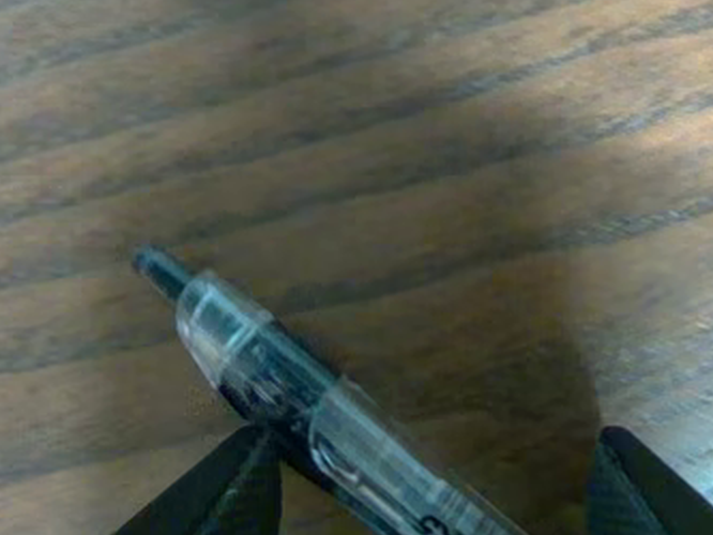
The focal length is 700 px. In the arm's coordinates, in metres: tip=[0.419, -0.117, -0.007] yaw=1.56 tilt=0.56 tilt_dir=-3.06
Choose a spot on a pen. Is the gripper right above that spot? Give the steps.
Pen: at (345, 450)
Where the gripper would land: (423, 464)
Offset right in the picture ≈ -0.010 m
Offset up in the picture ≈ 0.003 m
Picture right, in the arm's axes = (cos(yaw), sin(yaw)) = (cos(1.56), sin(1.56)) = (0.011, 1.000)
Picture up, in the arm's axes = (-sin(yaw), cos(yaw)) = (-1.000, 0.011)
Move = offset right × picture right + offset up × picture up = -0.010 × (0.011, 1.000) + 0.003 × (-1.000, 0.011) = (-0.003, -0.010) m
New position = tip + move = (0.419, -0.117) + (-0.003, -0.010) = (0.416, -0.127) m
Distance to move = √((-0.003)² + (-0.010)²) = 0.010 m
Lined up (within 0.02 m)? 0.010 < 0.02, so yes
